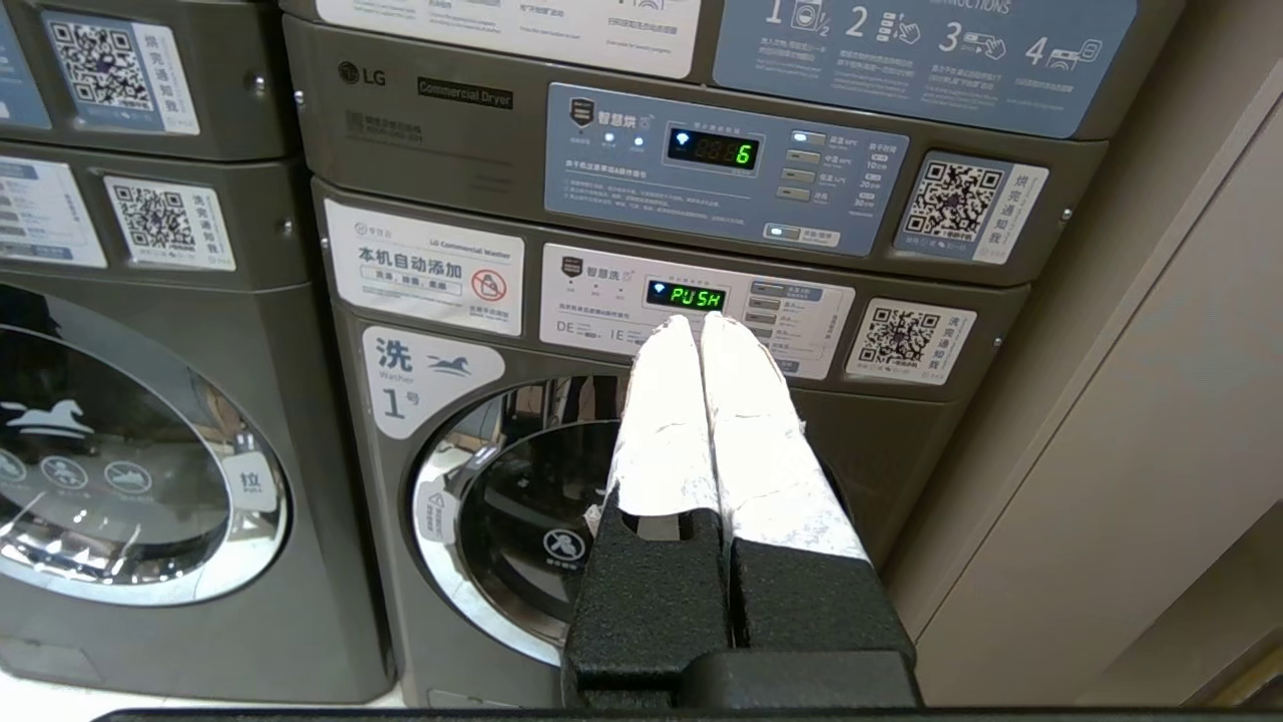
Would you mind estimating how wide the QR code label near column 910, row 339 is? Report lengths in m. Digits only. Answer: 0.10
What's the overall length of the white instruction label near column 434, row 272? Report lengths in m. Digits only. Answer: 0.18
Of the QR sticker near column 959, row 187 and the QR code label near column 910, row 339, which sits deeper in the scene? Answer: QR code label
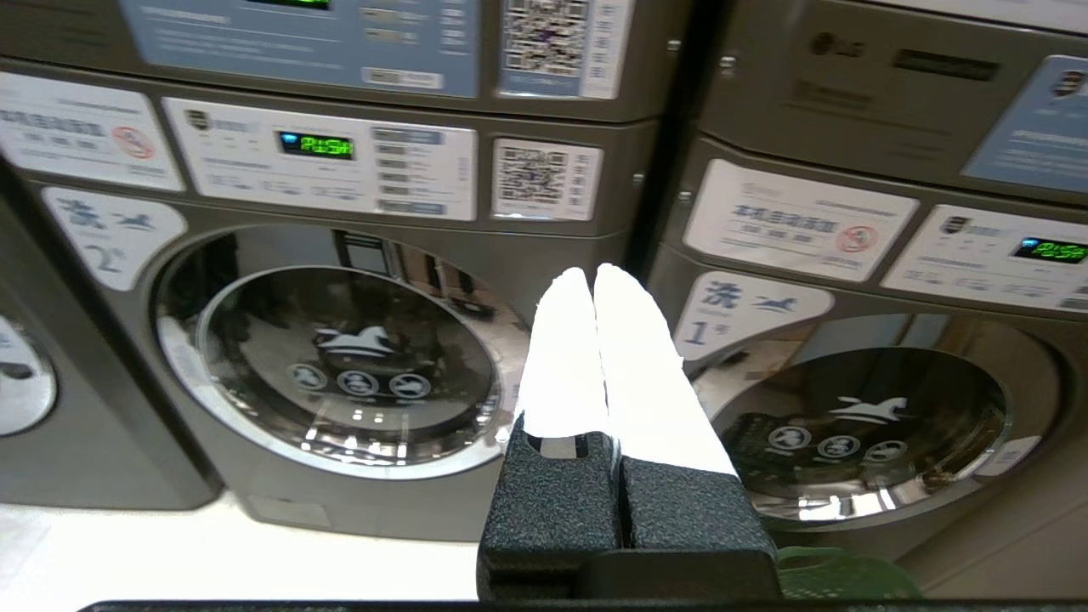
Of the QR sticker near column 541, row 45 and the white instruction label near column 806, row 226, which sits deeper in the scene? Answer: white instruction label
